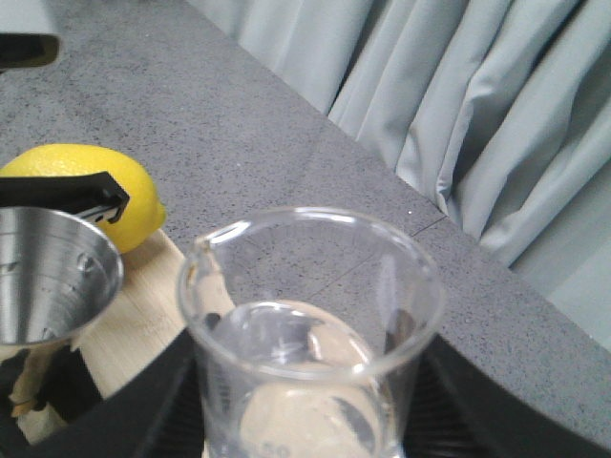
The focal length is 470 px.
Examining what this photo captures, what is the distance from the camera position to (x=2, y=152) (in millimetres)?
344

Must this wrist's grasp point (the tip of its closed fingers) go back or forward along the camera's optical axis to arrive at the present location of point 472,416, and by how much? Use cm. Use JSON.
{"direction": "back", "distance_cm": 4.5}

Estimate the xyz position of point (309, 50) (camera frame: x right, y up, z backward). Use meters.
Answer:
(0.001, 0.216, -0.600)

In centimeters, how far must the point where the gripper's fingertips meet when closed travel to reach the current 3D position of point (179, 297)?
4.2

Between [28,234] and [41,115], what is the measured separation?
303 mm

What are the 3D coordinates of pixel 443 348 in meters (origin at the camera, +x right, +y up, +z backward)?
(0.027, -0.026, -0.094)

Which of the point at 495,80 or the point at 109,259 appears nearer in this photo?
the point at 109,259

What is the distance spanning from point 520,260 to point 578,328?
0.087 meters

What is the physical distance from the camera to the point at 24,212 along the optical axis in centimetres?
13.5

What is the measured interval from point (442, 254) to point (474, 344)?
0.108 metres

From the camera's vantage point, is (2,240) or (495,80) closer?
(2,240)

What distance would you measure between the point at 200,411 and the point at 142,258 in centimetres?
21.9

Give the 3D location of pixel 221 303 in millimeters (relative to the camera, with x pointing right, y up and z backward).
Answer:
(-26, -25, -140)

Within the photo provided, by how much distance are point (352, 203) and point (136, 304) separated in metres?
0.262

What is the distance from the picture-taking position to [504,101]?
45.8 cm

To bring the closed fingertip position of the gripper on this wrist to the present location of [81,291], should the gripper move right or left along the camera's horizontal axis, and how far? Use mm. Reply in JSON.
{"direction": "left", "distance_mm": 69}

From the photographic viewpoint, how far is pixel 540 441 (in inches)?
2.57

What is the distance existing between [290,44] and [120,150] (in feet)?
1.022

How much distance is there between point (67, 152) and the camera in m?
0.253

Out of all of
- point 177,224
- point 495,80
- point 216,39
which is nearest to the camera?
point 177,224

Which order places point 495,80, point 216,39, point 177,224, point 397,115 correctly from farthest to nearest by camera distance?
point 216,39
point 397,115
point 495,80
point 177,224

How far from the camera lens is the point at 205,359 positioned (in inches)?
3.86

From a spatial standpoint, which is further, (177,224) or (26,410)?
(177,224)

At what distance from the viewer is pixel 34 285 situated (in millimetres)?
141

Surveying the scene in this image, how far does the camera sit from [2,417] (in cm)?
13.6

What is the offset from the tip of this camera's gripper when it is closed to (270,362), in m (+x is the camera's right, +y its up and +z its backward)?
(-0.011, -0.006, -0.006)

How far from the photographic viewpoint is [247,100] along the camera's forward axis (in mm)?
558
